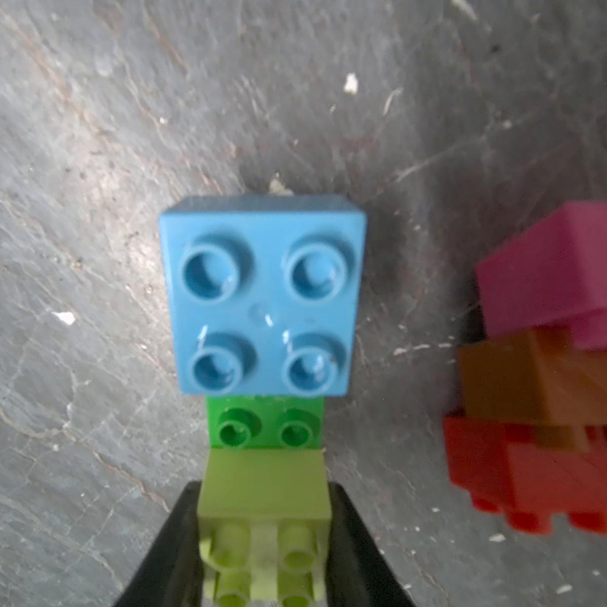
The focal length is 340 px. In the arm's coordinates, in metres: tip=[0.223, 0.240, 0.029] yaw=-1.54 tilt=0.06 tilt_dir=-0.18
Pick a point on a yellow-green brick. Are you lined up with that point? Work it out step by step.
Yellow-green brick: at (265, 486)
Where the gripper would land: (272, 498)
Offset right in the image: about -0.002 m
Offset up in the image: about 0.013 m
Image right, in the arm's axes = (cos(yaw), sin(yaw)) = (cos(-1.54), sin(-1.54)) = (0.031, -1.000)
Image up, in the arm's axes = (-sin(yaw), cos(yaw)) = (1.000, 0.031)
Move = offset right * image right + offset up * image up = -0.002 * (0.031, -1.000) + 0.013 * (1.000, 0.031) = (0.013, 0.002) m
New position = tip + move = (0.223, 0.240) + (0.013, 0.002) = (0.236, 0.242) m
Distance to move = sqrt(0.013^2 + 0.002^2) = 0.013 m
Lined up (within 0.02 m)? 0.013 < 0.02, so yes
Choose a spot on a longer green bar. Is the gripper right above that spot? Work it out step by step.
Longer green bar: at (265, 425)
Where the gripper would land: (272, 498)
Offset right in the image: about -0.002 m
Offset up in the image: about 0.020 m
Image right, in the arm's axes = (cos(yaw), sin(yaw)) = (cos(-1.54), sin(-1.54)) = (0.031, -1.000)
Image up, in the arm's axes = (-sin(yaw), cos(yaw)) = (1.000, 0.031)
Move = offset right * image right + offset up * image up = -0.002 * (0.031, -1.000) + 0.020 * (1.000, 0.031) = (0.020, 0.003) m
New position = tip + move = (0.223, 0.240) + (0.020, 0.003) = (0.243, 0.243) m
Distance to move = sqrt(0.020^2 + 0.003^2) = 0.02022 m
Lined up (within 0.02 m)? 0.02022 >= 0.02, so no
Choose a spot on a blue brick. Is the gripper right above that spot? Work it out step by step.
Blue brick: at (263, 294)
Where the gripper would land: (272, 498)
Offset right in the image: about -0.002 m
Offset up in the image: about 0.063 m
Image right, in the arm's axes = (cos(yaw), sin(yaw)) = (cos(-1.54), sin(-1.54)) = (0.031, -1.000)
Image up, in the arm's axes = (-sin(yaw), cos(yaw)) = (1.000, 0.031)
Move = offset right * image right + offset up * image up = -0.002 * (0.031, -1.000) + 0.063 * (1.000, 0.031) = (0.063, 0.004) m
New position = tip + move = (0.223, 0.240) + (0.063, 0.004) = (0.286, 0.244) m
Distance to move = sqrt(0.063^2 + 0.004^2) = 0.063 m
Lined up (within 0.02 m)? 0.063 >= 0.02, so no
